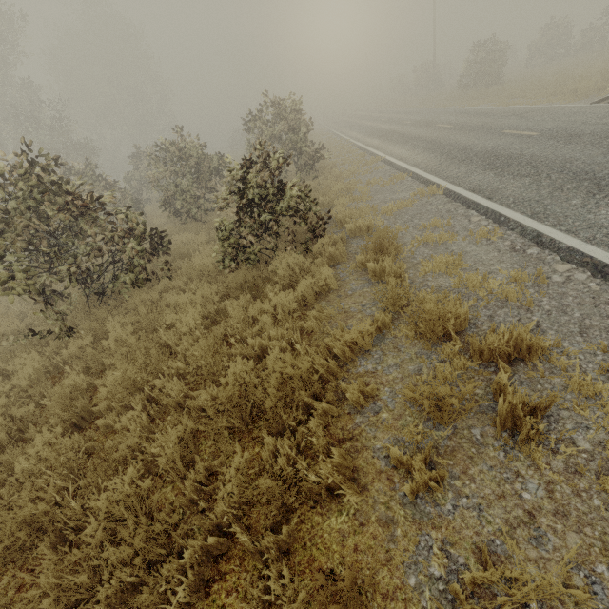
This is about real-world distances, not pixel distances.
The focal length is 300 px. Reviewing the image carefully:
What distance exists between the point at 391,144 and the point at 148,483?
16531 mm

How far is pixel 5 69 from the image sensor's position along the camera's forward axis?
2044 centimetres

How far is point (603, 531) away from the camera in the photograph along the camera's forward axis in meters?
2.05

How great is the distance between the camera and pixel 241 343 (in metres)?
5.18

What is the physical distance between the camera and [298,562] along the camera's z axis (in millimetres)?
2508

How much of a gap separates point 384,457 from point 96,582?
2.74 metres

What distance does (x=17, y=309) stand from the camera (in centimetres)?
930

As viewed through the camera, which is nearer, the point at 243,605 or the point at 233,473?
the point at 243,605

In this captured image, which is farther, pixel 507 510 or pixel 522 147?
pixel 522 147

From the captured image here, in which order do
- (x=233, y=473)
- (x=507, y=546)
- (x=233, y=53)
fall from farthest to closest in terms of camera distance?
(x=233, y=53) > (x=233, y=473) > (x=507, y=546)

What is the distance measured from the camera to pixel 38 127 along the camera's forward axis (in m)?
21.1

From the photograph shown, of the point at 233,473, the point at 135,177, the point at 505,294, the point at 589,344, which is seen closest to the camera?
the point at 233,473

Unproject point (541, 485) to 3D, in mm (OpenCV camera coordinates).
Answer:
(1829, 1396, 2346)

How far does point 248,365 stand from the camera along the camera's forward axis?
404 centimetres

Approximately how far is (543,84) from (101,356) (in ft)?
83.7

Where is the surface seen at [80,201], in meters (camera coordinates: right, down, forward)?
(-4.52, -2.08, 6.14)

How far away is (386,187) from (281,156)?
4600 millimetres

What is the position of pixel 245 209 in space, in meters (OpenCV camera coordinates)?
(-1.24, -2.00, 6.43)

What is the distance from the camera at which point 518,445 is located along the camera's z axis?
8.60 feet

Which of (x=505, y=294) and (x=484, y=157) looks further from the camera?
(x=484, y=157)

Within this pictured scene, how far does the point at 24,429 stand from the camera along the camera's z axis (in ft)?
15.1

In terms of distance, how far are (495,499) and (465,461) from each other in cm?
32
